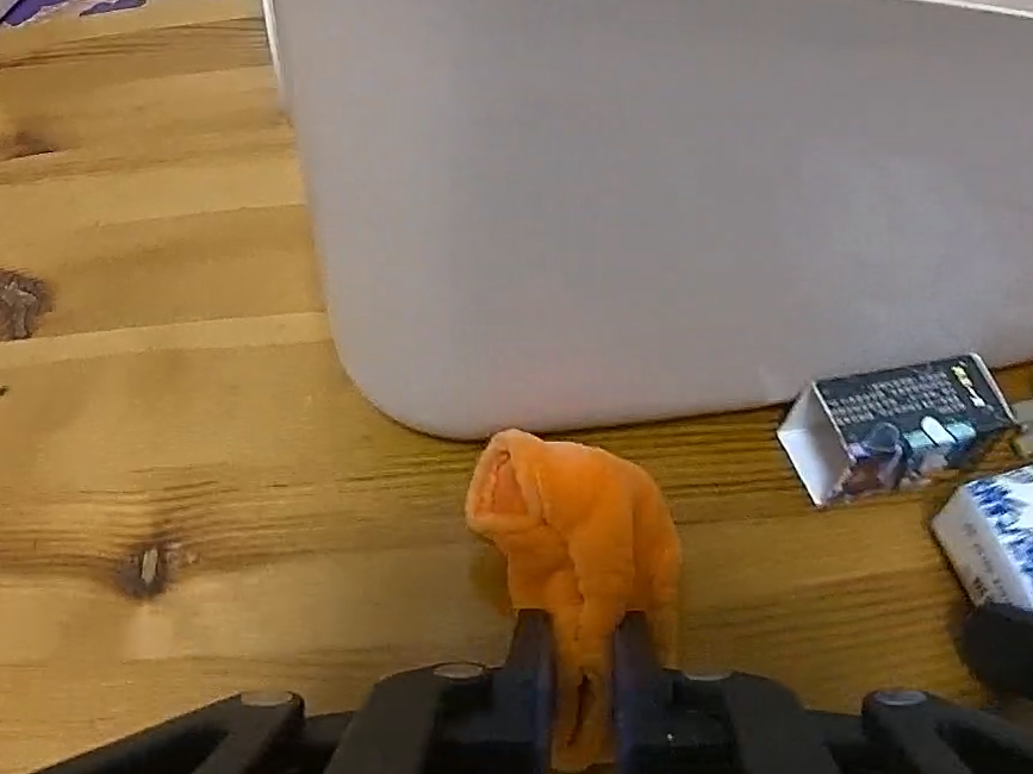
Of the two sideways gaps around the dark small box at (864, 434), is the gap to the left border the smaller one?
no
Which way does the dark small box at (864, 434) travel if it's shoved inward, toward the photo's middle, right or left?
left
